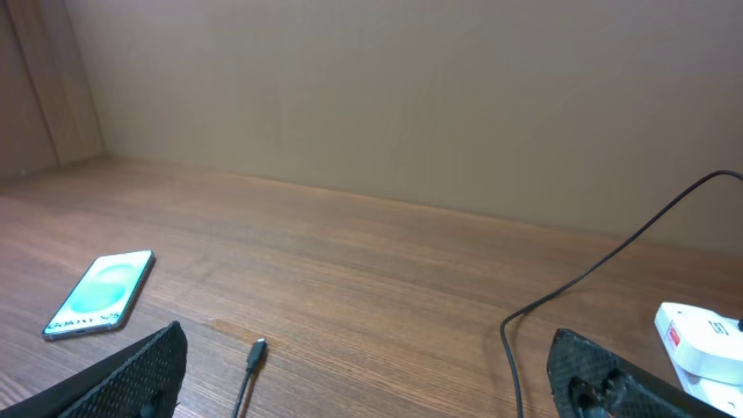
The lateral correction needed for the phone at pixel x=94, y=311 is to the left.
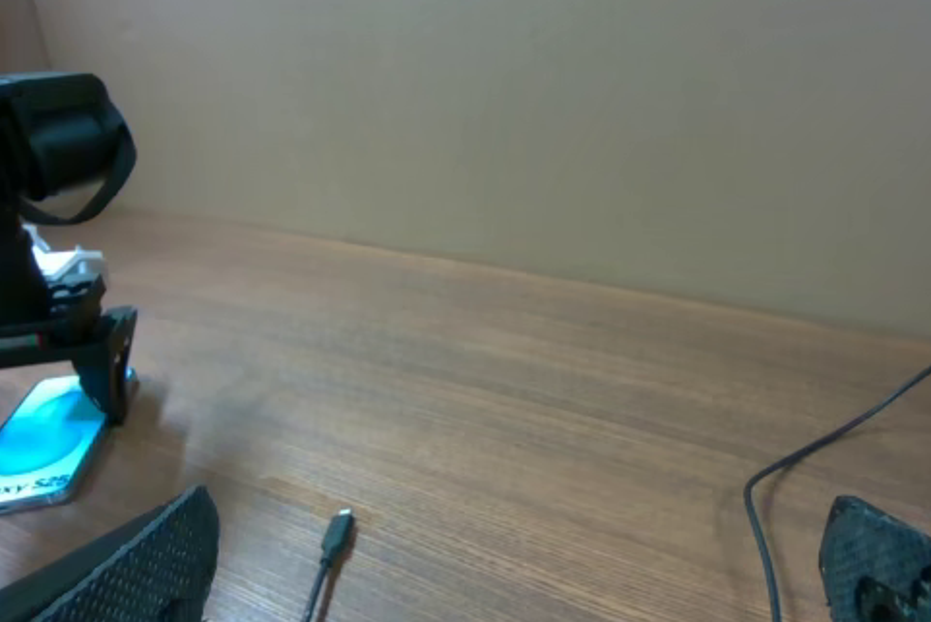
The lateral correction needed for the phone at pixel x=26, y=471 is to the left.
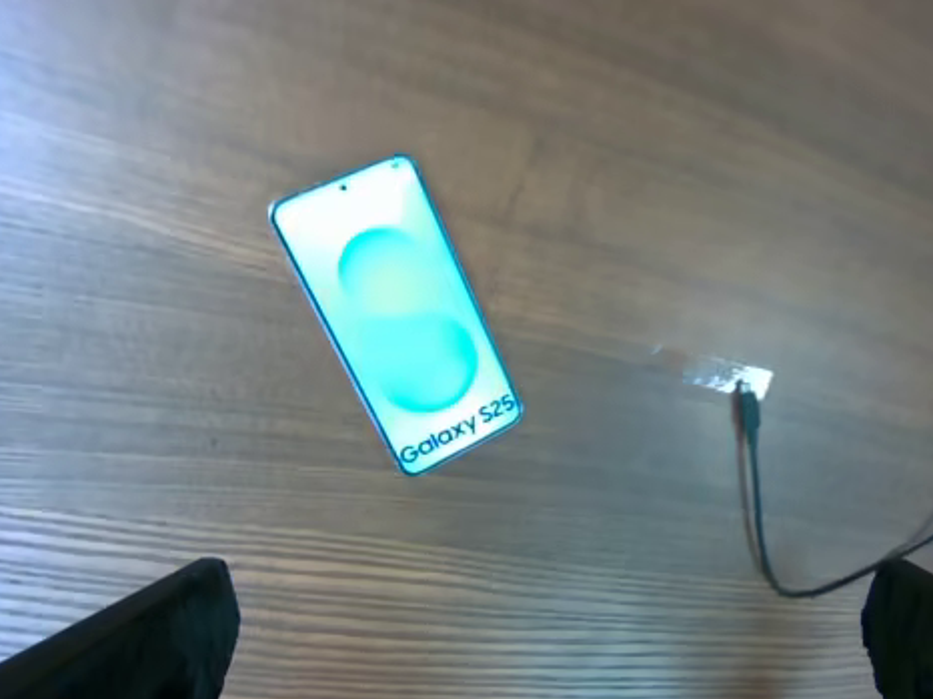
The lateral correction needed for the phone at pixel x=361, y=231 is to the left.
